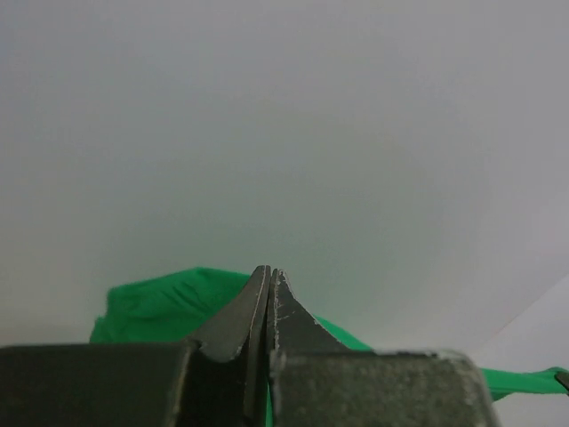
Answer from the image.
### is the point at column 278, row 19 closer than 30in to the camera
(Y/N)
Y.

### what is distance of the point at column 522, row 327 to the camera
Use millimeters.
The point at column 522, row 327 sits about 854mm away.

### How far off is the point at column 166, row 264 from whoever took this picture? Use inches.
About 16.9in from the camera.

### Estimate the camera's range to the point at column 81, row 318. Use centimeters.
Depth: 44.5cm.

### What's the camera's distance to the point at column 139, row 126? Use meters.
About 0.322m.

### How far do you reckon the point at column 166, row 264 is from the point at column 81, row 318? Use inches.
The distance is about 5.5in.

